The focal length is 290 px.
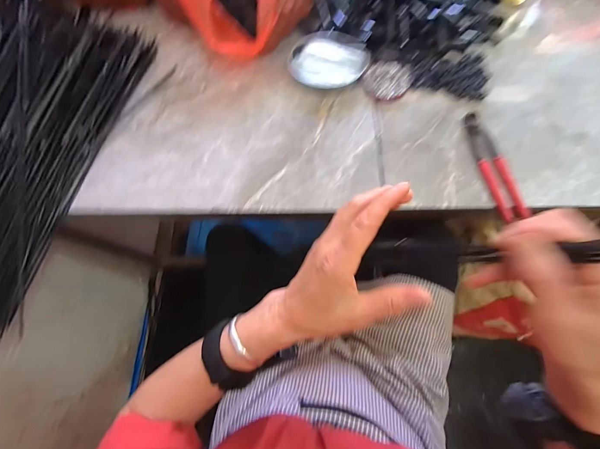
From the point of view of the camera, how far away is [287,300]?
0.862 feet

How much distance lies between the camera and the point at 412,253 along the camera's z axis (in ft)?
2.034

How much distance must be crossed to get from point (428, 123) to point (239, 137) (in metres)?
0.332

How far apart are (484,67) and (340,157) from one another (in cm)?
33.5

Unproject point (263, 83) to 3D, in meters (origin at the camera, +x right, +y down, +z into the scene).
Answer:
(-0.066, -0.259, 0.536)

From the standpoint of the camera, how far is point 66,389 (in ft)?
2.334

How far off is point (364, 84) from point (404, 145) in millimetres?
138

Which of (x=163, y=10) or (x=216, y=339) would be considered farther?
(x=163, y=10)

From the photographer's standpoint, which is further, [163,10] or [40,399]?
[40,399]

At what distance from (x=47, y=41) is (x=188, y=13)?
0.234m

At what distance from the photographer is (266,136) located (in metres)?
0.506

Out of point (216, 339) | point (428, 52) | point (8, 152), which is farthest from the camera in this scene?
point (428, 52)

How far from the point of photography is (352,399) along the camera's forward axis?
48.1cm

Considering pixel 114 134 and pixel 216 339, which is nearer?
pixel 216 339

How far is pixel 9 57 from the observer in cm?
48.6

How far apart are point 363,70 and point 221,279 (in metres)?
0.555

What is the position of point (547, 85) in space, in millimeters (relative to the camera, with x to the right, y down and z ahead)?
(460, -258, 517)

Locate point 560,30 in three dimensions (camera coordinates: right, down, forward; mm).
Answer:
(531, -396, 565)

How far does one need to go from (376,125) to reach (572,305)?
0.395 meters

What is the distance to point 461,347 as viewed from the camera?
3.342 feet

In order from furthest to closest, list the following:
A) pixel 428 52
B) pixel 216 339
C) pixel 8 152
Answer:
1. pixel 428 52
2. pixel 8 152
3. pixel 216 339

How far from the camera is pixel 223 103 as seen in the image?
52.5 cm

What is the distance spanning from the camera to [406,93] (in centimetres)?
51.9
